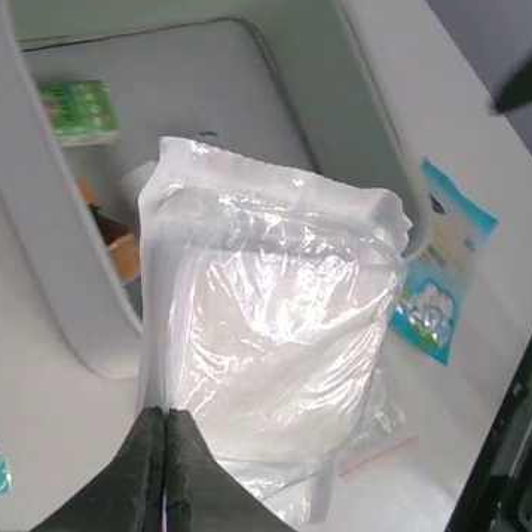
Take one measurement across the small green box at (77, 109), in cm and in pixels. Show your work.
Real span ≈ 3.7 cm
Opposite edges: (75, 82), (81, 144)
Apparent span = √((81 − 75)² + (144 − 82)²) = 62 px
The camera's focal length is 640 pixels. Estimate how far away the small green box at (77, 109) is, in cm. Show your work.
Distance from the camera = focal length × real span ÷ apparent span = 640 × 3.7 ÷ 62 = 38.2 cm
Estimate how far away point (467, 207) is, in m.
0.584
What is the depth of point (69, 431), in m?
0.368
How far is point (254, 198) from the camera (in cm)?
14.9
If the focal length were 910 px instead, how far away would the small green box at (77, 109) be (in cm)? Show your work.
Distance from the camera = focal length × real span ÷ apparent span = 910 × 3.7 ÷ 62 = 54.3 cm
